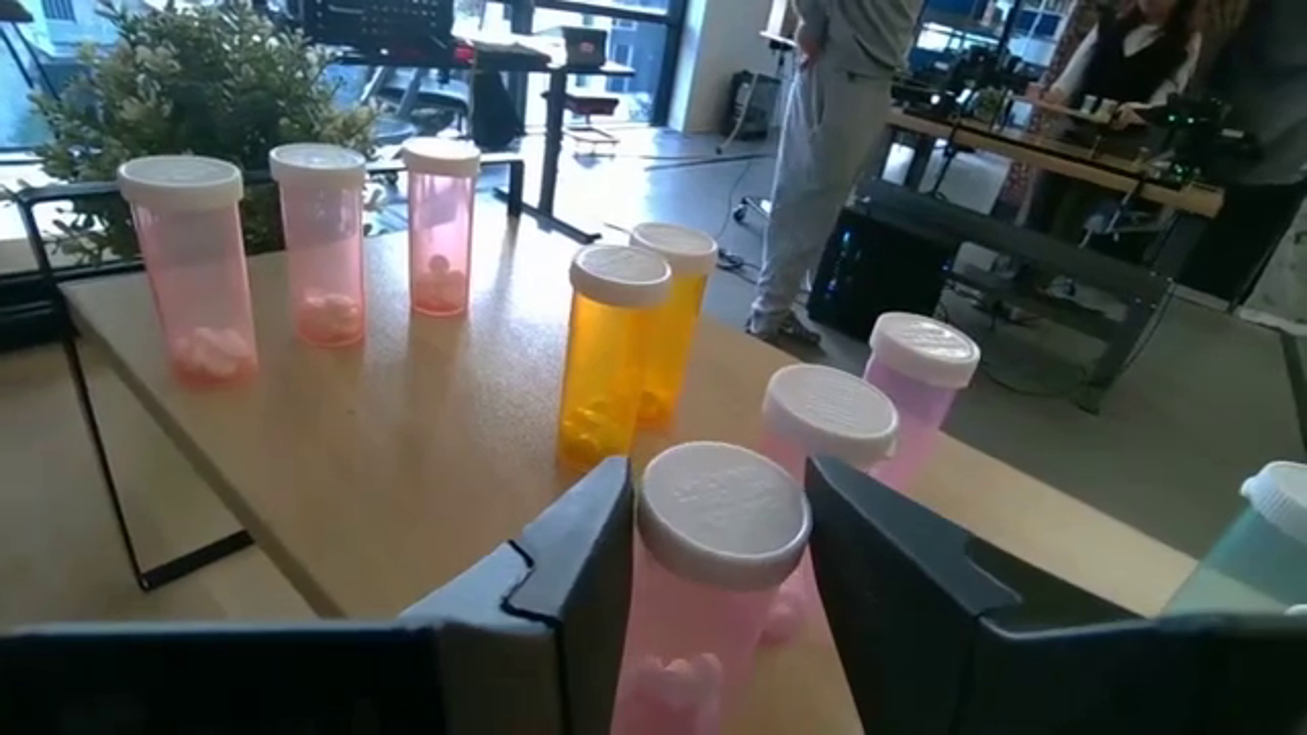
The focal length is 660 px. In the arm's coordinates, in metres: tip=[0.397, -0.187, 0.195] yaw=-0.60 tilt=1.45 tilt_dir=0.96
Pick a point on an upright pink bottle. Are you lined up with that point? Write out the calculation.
Upright pink bottle: pixel (713, 593)
Where the gripper would land, going straight down: (671, 703)
Gap right in the image ≈ -0.002 m
Gap up in the image ≈ -0.020 m (as if seen from straight overhead; perspective puts the point's pixel above the landing spot)
Image right, in the arm's axes = (cos(yaw), sin(yaw)) = (cos(-0.60), sin(-0.60)) = (0.825, -0.565)
Image up, in the arm's axes = (-sin(yaw), cos(yaw)) = (0.565, 0.825)
Move = gap right · image right + gap up · image up = -0.002 · (0.825, -0.565) + (-0.020) · (0.565, 0.825) = (-0.013, -0.015) m
Goal = tip + move = (0.397, -0.187) + (-0.013, -0.015) = (0.384, -0.202) m
Distance to move = √((-0.013)² + (-0.015)²) = 0.01985 m
Lined up (within 0.02 m)? 0.01985 < 0.02, so yes
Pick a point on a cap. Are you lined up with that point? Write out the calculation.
Cap: pixel (719, 509)
Where the gripper would land, going straight down: (671, 703)
Gap right in the image ≈ -0.003 m
Gap up in the image ≈ -0.012 m (as if seen from straight overhead; perspective puts the point's pixel above the landing spot)
Image right, in the arm's axes = (cos(yaw), sin(yaw)) = (cos(-0.60), sin(-0.60)) = (0.825, -0.565)
Image up, in the arm's axes = (-sin(yaw), cos(yaw)) = (0.565, 0.825)
Move = gap right · image right + gap up · image up = -0.003 · (0.825, -0.565) + (-0.012) · (0.565, 0.825) = (-0.009, -0.008) m
Goal = tip + move = (0.397, -0.187) + (-0.009, -0.008) = (0.388, -0.195) m
Distance to move = √((-0.009)² + (-0.008)²) = 0.012 m
Lined up (within 0.02 m)? 0.012 < 0.02, so yes
